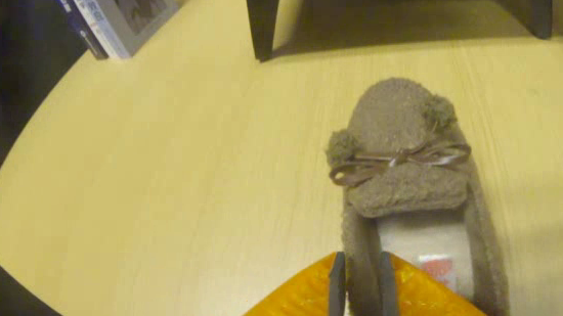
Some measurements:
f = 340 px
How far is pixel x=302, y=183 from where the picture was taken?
11.4 in.
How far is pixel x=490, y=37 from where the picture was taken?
12.1 in.
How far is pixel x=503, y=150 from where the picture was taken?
9.2 in.
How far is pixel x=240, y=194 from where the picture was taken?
12.0 in.
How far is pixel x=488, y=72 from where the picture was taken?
11.1 in.
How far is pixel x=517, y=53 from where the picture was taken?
11.1 in.
